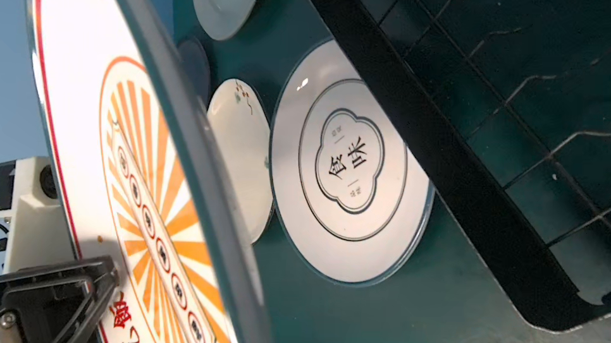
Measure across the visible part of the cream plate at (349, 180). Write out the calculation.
Physical span ≈ 19.6 cm
Edge pixels: (282, 93), (398, 266)
Span in the image = √((398 − 282)² + (266 − 93)²) = 208 px
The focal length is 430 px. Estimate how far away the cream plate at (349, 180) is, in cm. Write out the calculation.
Distance = focal length × physical span / span in the image = 430 × 19.6 / 208 = 40.5 cm
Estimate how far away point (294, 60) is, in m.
0.449
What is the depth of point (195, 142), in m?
0.068
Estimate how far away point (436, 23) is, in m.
0.274
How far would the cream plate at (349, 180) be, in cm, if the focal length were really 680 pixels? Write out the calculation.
Distance = focal length × physical span / span in the image = 680 × 19.6 / 208 = 64.1 cm
